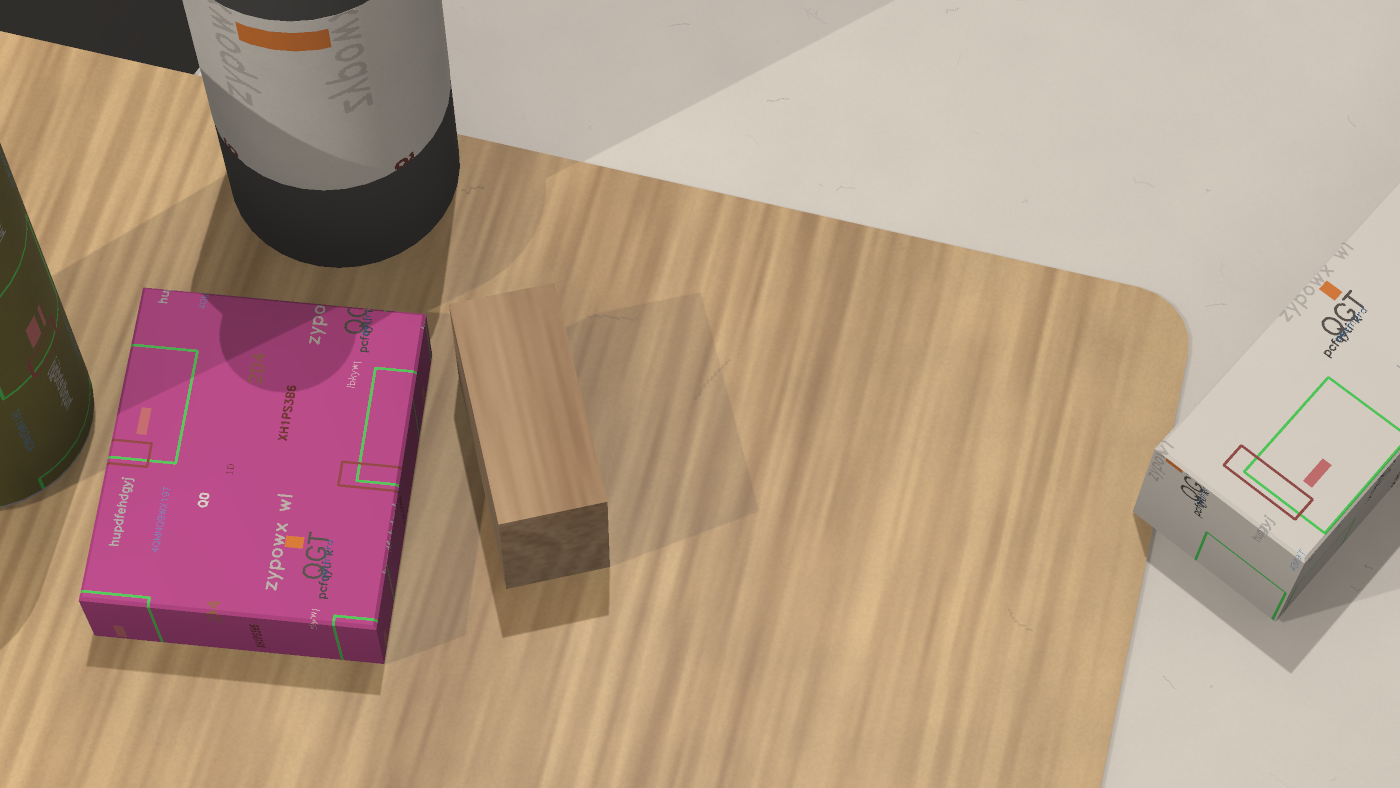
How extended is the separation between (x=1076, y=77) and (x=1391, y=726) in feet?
0.635

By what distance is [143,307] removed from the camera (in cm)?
74.0

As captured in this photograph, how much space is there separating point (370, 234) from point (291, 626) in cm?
10.9

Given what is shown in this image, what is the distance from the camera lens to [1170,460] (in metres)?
0.710

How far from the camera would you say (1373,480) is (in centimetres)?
70.8

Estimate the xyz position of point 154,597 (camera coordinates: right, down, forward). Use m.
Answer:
(-0.128, 0.048, 0.707)

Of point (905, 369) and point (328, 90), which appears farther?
point (905, 369)

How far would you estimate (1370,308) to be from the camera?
0.728 metres

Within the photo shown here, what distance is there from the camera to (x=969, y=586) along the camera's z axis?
0.736 metres

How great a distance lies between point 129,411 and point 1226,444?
0.263 m

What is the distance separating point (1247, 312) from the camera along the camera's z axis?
77.1cm

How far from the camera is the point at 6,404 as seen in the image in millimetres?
697

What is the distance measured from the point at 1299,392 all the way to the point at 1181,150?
0.099 meters

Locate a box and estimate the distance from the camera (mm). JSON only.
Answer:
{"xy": [259, 476], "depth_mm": 720}

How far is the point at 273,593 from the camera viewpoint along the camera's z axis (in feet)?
2.321

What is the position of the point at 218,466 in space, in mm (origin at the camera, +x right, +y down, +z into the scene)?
(-115, 17, 721)

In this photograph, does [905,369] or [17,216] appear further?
[905,369]
